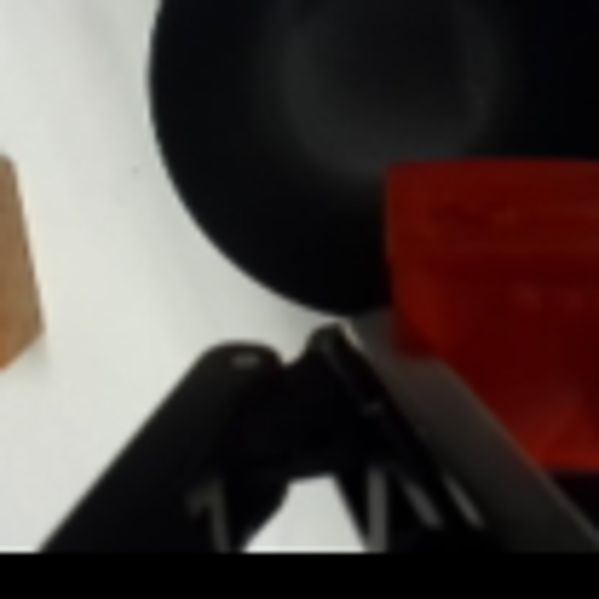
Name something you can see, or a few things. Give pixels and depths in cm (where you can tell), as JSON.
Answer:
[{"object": "round matte black bowl", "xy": [394, 60], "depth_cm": 28.9}, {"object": "small bright red cube", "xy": [544, 302]}]

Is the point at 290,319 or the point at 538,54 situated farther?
the point at 290,319

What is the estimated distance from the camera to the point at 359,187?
30.8cm

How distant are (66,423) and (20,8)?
200 millimetres

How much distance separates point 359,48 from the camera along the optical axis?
0.289 metres

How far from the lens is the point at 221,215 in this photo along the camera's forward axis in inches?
10.68

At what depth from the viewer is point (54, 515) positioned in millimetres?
393

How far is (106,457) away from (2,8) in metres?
0.221

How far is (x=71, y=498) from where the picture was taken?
0.389m

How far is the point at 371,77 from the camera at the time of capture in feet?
0.962

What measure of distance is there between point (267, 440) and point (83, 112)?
0.250 m

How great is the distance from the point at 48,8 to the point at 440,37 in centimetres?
17.0

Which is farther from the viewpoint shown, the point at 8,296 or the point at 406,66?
the point at 8,296

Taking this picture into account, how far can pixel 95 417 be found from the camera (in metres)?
0.371

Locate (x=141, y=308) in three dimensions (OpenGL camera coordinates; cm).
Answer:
(-7.5, -0.3, -34.7)

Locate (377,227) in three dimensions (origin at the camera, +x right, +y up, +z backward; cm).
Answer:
(3.4, 3.2, -30.4)

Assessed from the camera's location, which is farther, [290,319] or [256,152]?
[290,319]

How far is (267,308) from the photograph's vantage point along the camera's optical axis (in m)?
0.341
